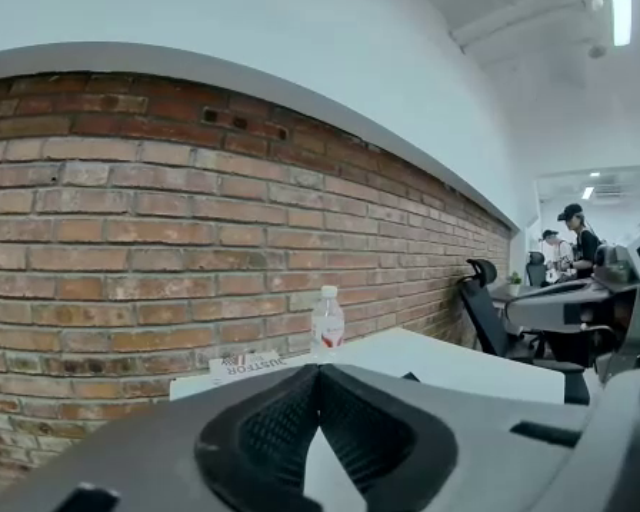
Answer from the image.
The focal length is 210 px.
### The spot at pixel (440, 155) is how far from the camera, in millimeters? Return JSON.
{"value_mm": 786}

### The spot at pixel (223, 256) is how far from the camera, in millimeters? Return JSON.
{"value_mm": 480}

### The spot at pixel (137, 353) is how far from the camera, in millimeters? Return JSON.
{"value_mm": 366}

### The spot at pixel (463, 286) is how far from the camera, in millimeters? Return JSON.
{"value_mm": 1025}

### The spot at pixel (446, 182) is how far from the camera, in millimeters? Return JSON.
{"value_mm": 1000}

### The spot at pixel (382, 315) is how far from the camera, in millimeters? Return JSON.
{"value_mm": 797}

